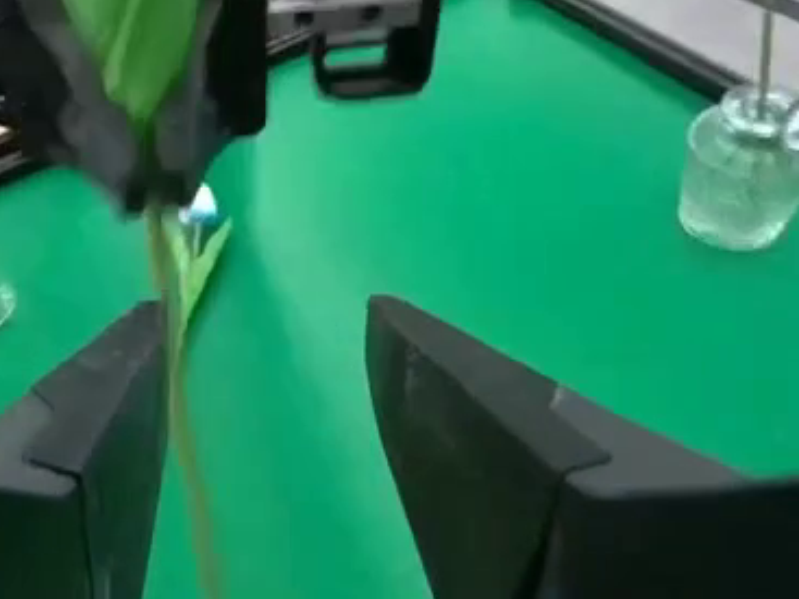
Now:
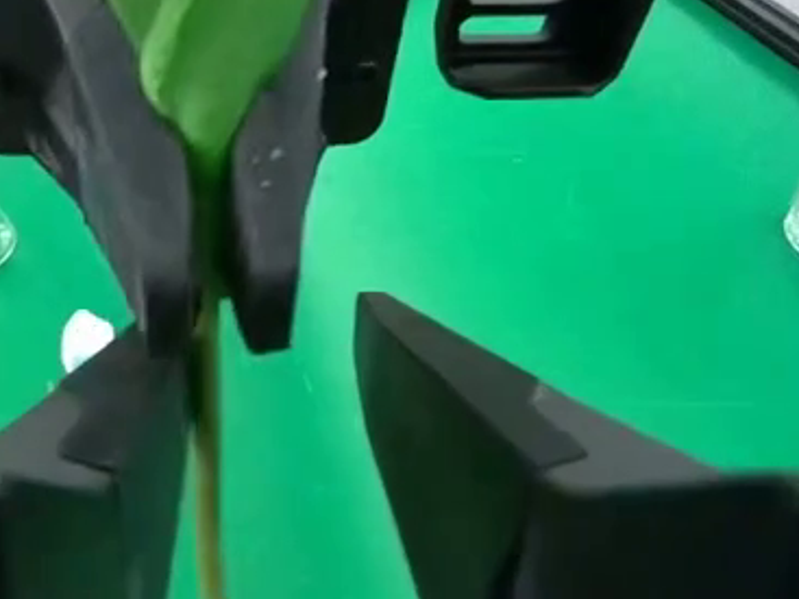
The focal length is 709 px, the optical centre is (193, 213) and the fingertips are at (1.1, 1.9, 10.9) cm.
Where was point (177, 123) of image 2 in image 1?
[126, 108]
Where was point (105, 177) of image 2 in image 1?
[96, 141]
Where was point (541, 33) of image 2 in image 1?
[382, 58]
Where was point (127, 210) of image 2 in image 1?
[108, 152]
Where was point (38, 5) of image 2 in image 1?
[47, 60]
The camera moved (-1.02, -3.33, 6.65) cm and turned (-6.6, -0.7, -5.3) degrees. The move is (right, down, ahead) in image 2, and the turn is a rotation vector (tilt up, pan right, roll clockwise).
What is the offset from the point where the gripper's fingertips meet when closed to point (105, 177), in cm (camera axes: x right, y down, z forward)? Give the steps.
Match in image 1: (96, 141)
Lens distortion: small
Without the rotation = (96, 141) rotated by (6.6, 0.7, 5.3) degrees = (114, 49)
Parallax in y = 49 − 177 = -128 px
Pixels from centre = 49 − 213 = -164 px
Depth = (focal length × move down − pixels from centre × move ahead) ÷ parallax = (709 × (-3.33) − (-164) × 6.65) ÷ (-128) = (-2360.97 − (-1090.6)) ÷ (-128) = -1270.37 ÷ (-128) = 9.9 cm
Right of the camera = (x − centre x) × depth ÷ focal length = (105 − 193) × 9.9 ÷ 709 = -1.2 cm
Down from the camera = (y − centre y) × depth ÷ focal length = (177 − 213) × 9.9 ÷ 709 = -0.5 cm
From the fingertips = (right, down, depth) − fingertips = (-1.2, -0.5, 9.9) − (1.1, 1.9, 10.9) = (-2.3, -2.4, -1.0) cm
Between the fingers? no
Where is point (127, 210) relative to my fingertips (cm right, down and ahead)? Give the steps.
Match in image 1: (108, 152)
Lens distortion: small
Without the rotation = (108, 152) rotated by (6.6, 0.7, 5.3) degrees = (125, 61)
Parallax in y = 61 − 210 = -149 px
Pixels from centre = 61 − 213 = -152 px
Depth = (focal length × move down − pixels from centre × move ahead) ÷ parallax = (709 × (-3.33) − (-152) × 6.65) ÷ (-149) = (-2360.97 − (-1010.8)) ÷ (-149) = -1350.17 ÷ (-149) = 9.1 cm
Right of the camera = (x − centre x) × depth ÷ focal length = (127 − 193) × 9.1 ÷ 709 = -0.8 cm
Down from the camera = (y − centre y) × depth ÷ focal length = (210 − 213) × 9.1 ÷ 709 = 0.0 cm
From the fingertips = (right, down, depth) − fingertips = (-0.8, 0.0, 9.1) − (1.1, 1.9, 10.9) = (-1.9, -1.9, -1.8) cm
Between the fingers? no
